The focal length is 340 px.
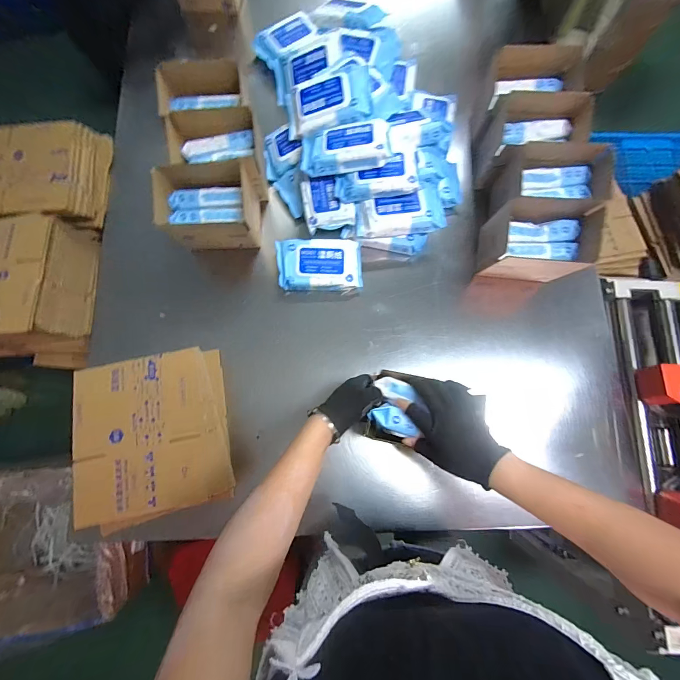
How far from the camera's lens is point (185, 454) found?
0.572m

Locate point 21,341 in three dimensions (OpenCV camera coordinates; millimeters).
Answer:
(-812, 4, 870)

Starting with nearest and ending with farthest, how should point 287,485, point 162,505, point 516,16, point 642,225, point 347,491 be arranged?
1. point 287,485
2. point 162,505
3. point 347,491
4. point 516,16
5. point 642,225

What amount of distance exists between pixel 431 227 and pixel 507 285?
0.735 ft

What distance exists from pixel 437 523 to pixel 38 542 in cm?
143.7

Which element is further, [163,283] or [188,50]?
[188,50]

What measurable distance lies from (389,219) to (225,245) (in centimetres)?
36.0

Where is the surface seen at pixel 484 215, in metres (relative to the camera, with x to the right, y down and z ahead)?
(0.354, -0.306, 0.836)

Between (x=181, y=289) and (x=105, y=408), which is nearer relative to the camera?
(x=105, y=408)

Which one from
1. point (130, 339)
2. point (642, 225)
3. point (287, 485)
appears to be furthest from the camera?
point (642, 225)

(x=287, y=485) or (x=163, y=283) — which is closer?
(x=287, y=485)

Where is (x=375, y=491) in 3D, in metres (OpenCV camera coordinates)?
(0.072, 0.303, 0.685)

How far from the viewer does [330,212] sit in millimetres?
747

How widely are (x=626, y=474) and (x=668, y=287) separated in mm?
501

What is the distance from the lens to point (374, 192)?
0.700 metres

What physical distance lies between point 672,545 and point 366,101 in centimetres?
82.8

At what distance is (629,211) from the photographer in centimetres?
108.4

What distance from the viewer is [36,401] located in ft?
5.178

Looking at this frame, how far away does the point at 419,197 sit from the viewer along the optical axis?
73.2cm

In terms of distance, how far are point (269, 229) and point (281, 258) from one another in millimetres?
145

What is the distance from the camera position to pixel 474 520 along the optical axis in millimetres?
672

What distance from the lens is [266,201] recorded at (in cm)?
81.4

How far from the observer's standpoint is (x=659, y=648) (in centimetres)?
67.0
